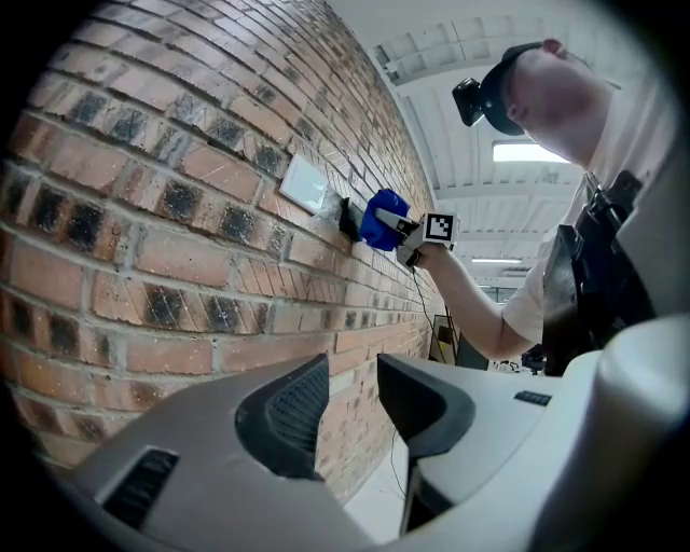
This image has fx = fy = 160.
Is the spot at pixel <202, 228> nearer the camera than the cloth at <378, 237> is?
yes
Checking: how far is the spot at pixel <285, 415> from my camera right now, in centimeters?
Maybe 6 centimeters.
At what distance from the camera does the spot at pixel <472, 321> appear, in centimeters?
Maybe 29 centimeters.
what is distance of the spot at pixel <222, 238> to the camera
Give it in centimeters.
The depth is 18 centimeters.
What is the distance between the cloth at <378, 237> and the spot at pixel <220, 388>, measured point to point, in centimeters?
About 38 centimeters.
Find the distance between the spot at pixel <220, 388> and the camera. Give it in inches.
Roughly 2 inches from the viewpoint.
